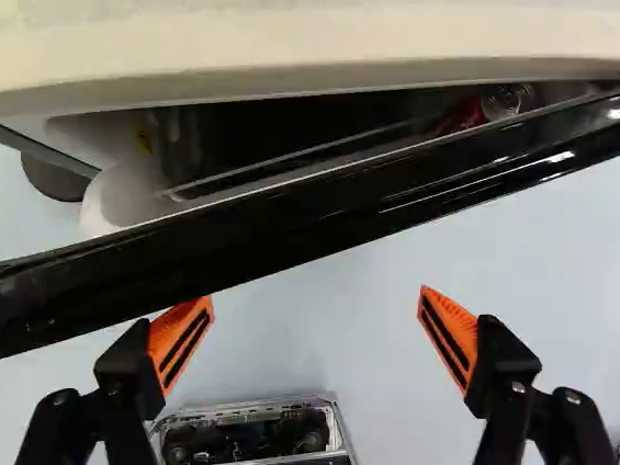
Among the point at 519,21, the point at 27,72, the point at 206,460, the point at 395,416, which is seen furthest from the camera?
the point at 395,416

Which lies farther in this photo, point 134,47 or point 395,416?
point 395,416

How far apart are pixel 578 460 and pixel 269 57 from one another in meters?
0.198

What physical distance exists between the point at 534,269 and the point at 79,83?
134.2cm

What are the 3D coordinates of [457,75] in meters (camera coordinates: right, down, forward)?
(0.083, -0.089, 0.148)

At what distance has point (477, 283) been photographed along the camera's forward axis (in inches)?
38.29

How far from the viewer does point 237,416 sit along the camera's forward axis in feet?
2.564

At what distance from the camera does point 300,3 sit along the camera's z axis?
0.132 meters

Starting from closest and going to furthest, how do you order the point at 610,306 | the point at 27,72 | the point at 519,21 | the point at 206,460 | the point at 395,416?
the point at 27,72 < the point at 519,21 < the point at 206,460 < the point at 395,416 < the point at 610,306

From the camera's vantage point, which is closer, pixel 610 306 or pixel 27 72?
pixel 27 72

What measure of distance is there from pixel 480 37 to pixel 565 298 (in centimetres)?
132.8

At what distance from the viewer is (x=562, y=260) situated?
1.022 metres

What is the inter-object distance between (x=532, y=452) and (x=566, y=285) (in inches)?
26.43

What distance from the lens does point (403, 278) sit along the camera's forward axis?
93.6cm

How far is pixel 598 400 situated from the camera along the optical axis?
100.7 centimetres

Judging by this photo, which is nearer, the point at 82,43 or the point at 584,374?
the point at 82,43

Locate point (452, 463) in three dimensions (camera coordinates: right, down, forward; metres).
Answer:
(0.511, 0.828, 0.902)

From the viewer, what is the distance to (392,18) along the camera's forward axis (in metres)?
0.135

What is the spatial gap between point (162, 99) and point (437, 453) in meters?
1.259

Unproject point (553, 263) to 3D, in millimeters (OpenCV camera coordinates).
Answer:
(967, 124, 1016)

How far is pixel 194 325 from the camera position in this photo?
0.164 metres

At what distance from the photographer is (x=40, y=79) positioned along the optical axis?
0.119 m

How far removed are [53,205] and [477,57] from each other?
3.756 feet
